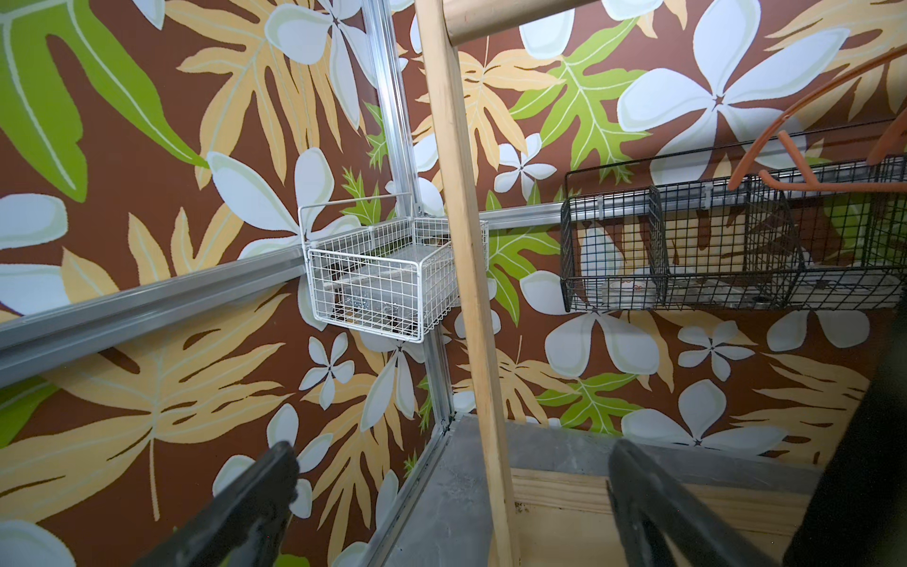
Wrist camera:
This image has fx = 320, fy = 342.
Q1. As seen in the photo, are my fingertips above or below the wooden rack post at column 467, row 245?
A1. Below.

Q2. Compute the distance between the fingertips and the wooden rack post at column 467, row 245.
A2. 17.4 cm.

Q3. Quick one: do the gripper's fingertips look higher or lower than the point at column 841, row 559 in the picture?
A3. Higher.

